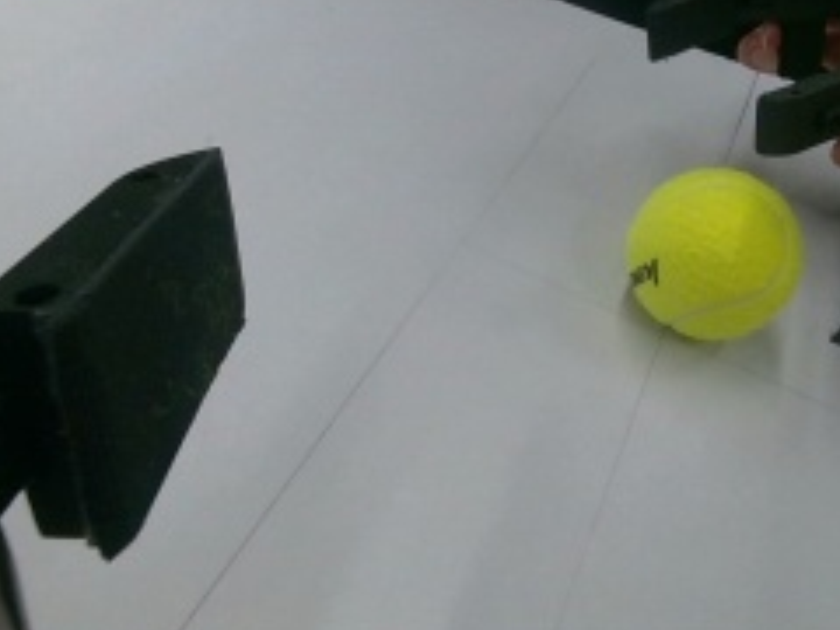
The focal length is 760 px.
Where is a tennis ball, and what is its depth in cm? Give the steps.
Location: (715, 232)
Opposite edges: (628, 253), (799, 253)
Apparent span = 799 - 628 = 171 px
Actual span ~ 6.1 cm
Distance = focal length * actual span / apparent span = 760 * 6.1 / 171 = 27.1 cm
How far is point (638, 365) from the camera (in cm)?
29.4
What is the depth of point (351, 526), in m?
0.225
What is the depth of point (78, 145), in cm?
32.5
